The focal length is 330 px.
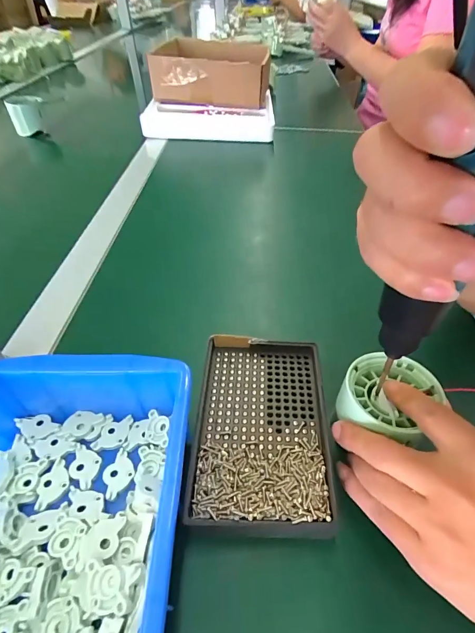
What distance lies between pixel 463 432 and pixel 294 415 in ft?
0.35

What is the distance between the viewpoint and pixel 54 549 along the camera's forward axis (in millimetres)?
178

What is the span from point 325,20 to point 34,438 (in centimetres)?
107.7

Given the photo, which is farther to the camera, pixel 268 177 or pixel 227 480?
pixel 268 177

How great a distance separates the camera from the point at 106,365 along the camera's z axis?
21.9 cm

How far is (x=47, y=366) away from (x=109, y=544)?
0.360ft

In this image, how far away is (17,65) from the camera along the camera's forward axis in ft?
3.28

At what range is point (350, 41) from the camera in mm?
943

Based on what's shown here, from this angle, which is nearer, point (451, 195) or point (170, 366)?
point (451, 195)

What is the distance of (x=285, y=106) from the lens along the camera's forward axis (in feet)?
3.62

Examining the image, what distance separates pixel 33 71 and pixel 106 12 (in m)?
1.42

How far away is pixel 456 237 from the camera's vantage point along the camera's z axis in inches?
4.55

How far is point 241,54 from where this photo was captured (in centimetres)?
78.5

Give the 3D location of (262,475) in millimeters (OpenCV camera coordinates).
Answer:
(17, 101, 202)

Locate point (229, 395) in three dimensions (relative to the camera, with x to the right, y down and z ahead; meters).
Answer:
(-0.005, 0.062, 0.250)

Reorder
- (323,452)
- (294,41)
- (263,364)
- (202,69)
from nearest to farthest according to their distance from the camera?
(323,452)
(263,364)
(202,69)
(294,41)

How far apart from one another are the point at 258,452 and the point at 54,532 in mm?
123

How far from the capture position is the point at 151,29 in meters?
2.01

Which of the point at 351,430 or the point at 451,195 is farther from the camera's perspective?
the point at 351,430

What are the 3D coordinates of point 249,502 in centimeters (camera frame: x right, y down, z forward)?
(0.8, 11.0, 18.9)

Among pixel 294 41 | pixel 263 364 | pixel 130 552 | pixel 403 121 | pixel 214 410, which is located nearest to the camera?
pixel 403 121

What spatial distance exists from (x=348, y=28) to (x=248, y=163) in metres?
0.59

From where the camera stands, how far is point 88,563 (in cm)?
16.3
